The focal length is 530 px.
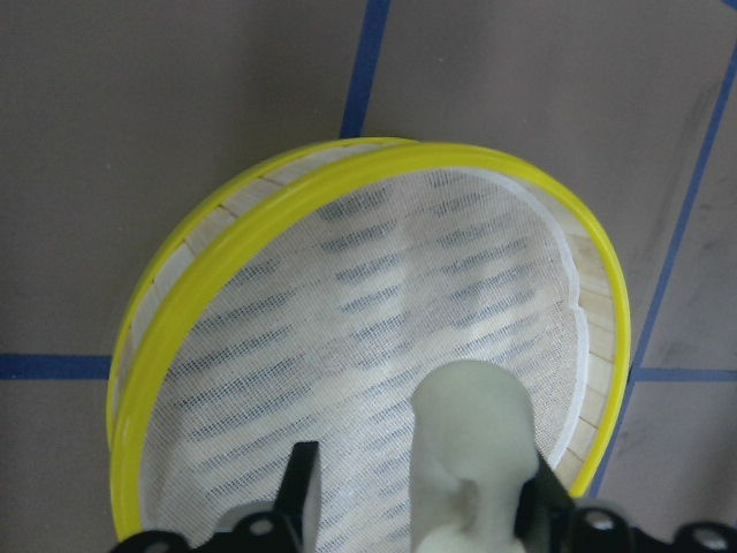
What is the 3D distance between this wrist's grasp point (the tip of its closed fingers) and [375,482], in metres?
0.097

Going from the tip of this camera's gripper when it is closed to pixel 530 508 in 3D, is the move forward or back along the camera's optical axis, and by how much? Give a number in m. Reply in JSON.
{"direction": "back", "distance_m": 0.025}

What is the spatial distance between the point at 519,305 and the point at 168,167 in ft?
0.543

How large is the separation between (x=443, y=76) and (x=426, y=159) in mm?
76

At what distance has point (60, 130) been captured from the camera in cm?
17.8

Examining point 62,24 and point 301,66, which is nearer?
point 62,24

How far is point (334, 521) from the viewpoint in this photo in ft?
0.799

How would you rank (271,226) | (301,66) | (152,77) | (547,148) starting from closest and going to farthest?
(271,226) → (152,77) → (301,66) → (547,148)

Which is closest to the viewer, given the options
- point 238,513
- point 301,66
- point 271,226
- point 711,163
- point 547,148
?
point 238,513

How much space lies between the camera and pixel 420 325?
23.9 cm

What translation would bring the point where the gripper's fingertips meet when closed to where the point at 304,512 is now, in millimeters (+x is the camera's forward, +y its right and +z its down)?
(-36, -28, -3)

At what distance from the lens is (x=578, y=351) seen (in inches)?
10.44

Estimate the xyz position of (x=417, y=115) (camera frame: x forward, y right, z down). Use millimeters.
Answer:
(235, 19, -71)

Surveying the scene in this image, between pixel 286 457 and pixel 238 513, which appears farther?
pixel 286 457

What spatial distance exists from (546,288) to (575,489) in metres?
0.102

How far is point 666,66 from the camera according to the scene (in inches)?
11.68

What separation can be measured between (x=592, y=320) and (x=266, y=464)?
0.535 ft

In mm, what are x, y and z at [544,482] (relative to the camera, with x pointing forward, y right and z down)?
(130, 42, 50)

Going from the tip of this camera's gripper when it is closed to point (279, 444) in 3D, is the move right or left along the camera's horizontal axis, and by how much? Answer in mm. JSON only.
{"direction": "left", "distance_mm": 51}

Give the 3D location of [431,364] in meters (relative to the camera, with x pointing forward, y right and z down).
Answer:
(0.247, 0.027, 0.041)

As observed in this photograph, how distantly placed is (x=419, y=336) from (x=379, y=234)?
0.053m

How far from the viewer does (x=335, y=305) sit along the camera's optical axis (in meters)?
0.218

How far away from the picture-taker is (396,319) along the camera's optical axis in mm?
233

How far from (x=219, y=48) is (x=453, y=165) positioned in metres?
0.094

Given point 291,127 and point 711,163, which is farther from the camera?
point 711,163

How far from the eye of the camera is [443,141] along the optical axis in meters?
0.245

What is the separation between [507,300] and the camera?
251mm
